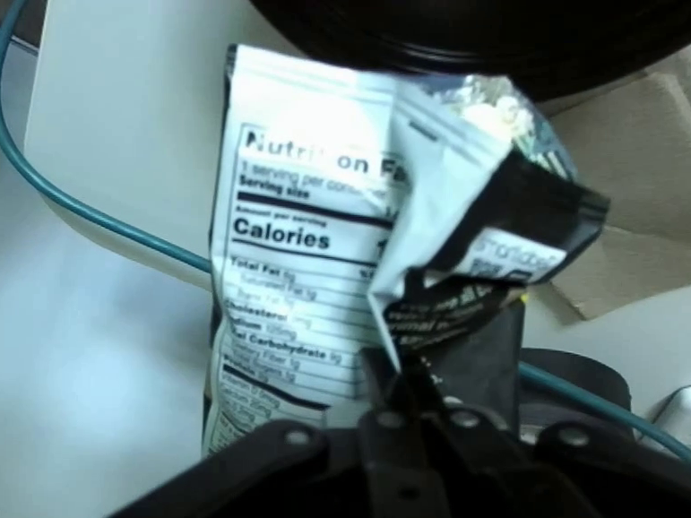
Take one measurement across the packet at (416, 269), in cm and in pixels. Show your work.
Actual span ≈ 7.4 cm
Opposite edges: (210, 248), (531, 282)
Span in the image = √((531 - 210)² + (282 - 248)²) = 323 px
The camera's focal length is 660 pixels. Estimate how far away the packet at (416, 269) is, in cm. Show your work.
Distance from the camera = focal length × actual span / span in the image = 660 × 7.4 / 323 = 15.1 cm
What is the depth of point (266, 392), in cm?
17.2
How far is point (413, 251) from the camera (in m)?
0.142
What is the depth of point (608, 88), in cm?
28.6
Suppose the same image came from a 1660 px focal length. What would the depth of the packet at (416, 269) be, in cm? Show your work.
Distance from the camera = focal length × actual span / span in the image = 1660 × 7.4 / 323 = 38.0 cm
